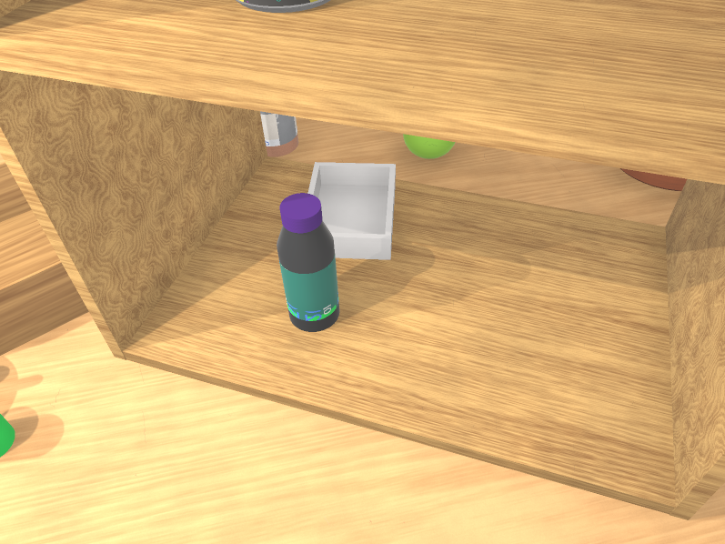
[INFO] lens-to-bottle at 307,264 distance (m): 0.438
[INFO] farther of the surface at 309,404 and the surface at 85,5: surface at 309,404
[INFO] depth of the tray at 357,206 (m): 0.603
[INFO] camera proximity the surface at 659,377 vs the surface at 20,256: surface at 659,377
